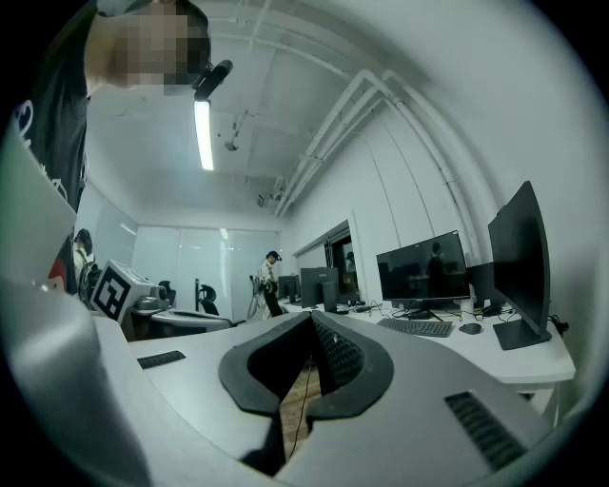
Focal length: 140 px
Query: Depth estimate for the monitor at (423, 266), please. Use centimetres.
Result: Maybe 73.7 centimetres.
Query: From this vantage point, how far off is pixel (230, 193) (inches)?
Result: 137.3 inches, roughly.
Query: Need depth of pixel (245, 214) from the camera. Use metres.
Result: Looks like 3.559 metres.
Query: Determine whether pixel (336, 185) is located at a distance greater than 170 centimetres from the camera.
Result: yep
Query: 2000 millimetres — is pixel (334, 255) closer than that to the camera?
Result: nope
